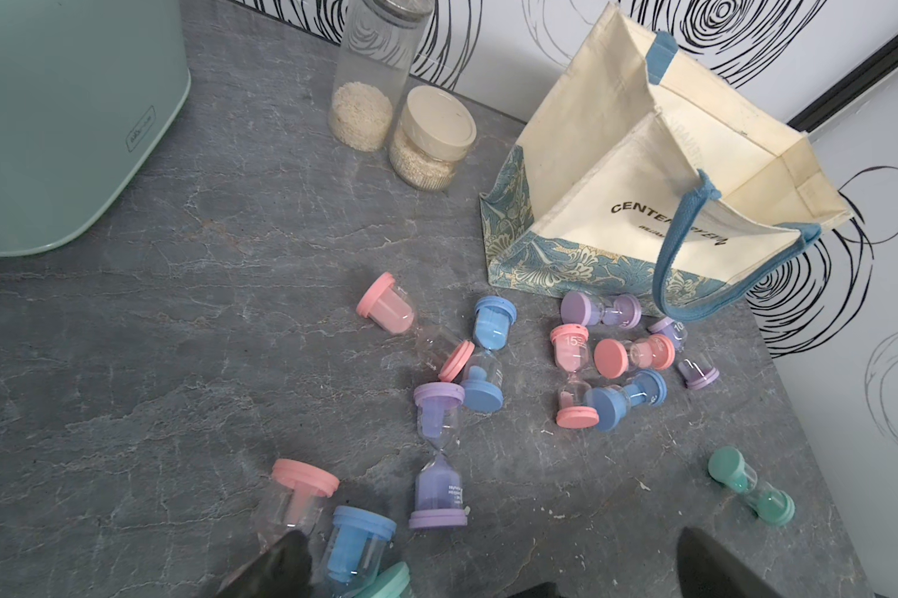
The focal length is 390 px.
[request] how far ahead along the gripper direction is the canvas bag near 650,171
Report lengths in inches. Digits only.
[reply] 11.3
[request] What's the sideways correction so the jaws line up with the canvas bag, in inches?
[reply] 5.3 right
[request] Is the blue strap handle near 681,227 inside 7 inches of the manipulator's finger tips?
[reply] Nope.
[request] Tell me the up/down offset of the canvas bag relative to the end effector's line of sight in the wrist image. Report lengths in inches.
[reply] 1.6 up
